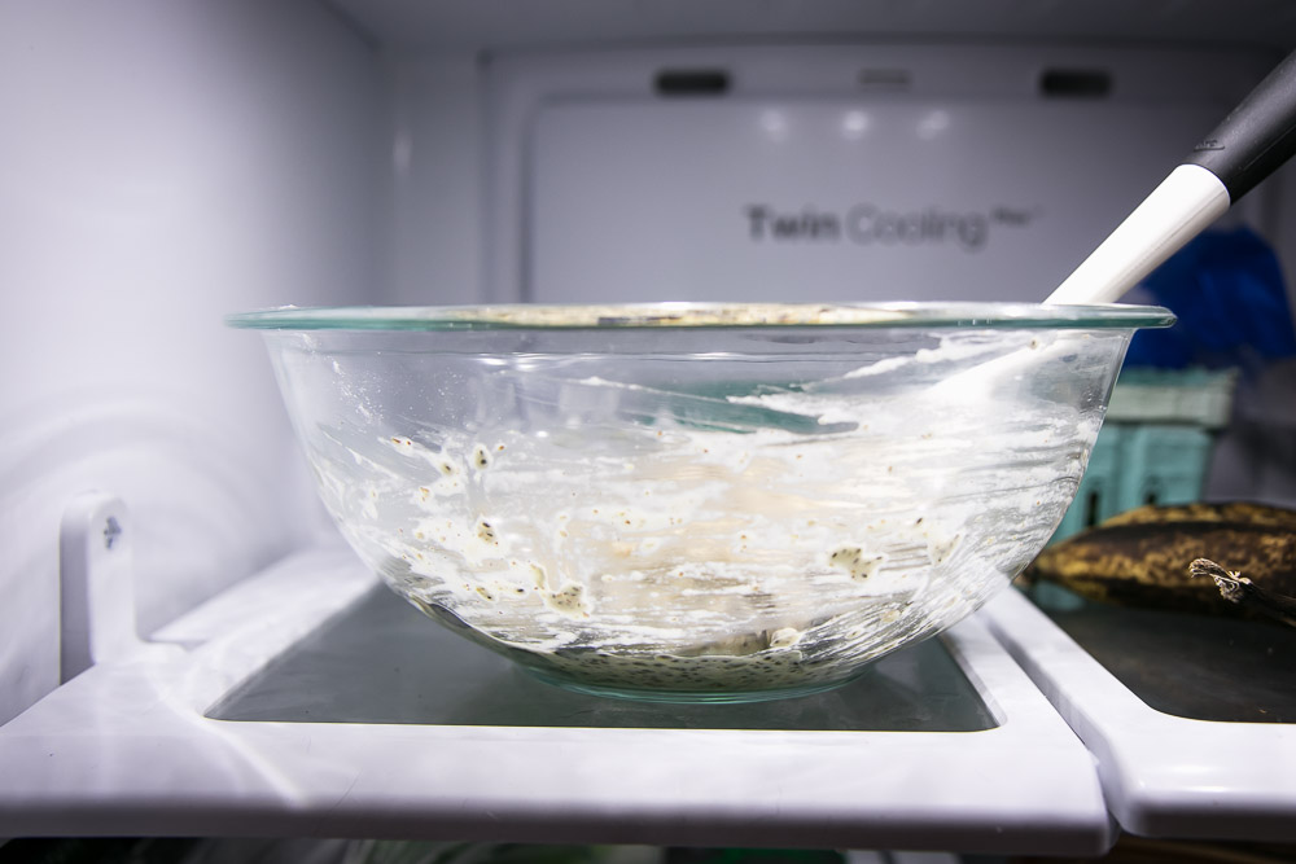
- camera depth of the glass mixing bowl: 31.6cm.
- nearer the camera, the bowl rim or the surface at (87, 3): The bowl rim.
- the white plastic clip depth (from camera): 38.4cm.
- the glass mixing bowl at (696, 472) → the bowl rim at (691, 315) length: 4.7cm.
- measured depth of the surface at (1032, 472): 33.3cm.
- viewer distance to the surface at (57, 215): 38.0cm.
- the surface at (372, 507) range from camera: 34.5cm.
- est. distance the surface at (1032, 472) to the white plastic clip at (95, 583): 29.2cm.
